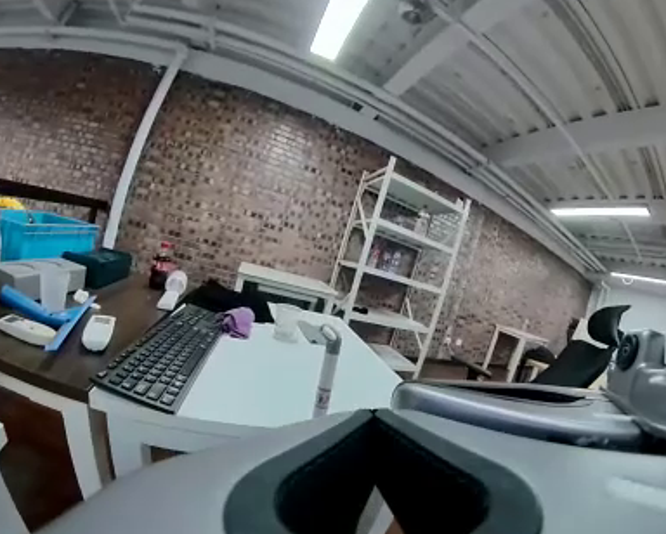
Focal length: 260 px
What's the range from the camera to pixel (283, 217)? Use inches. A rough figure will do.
98 in
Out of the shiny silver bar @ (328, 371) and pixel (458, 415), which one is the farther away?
the shiny silver bar @ (328, 371)
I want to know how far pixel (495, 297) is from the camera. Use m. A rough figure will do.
3.48 m
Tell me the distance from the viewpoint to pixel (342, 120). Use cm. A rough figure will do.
253 cm
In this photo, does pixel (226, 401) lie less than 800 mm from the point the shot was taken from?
yep
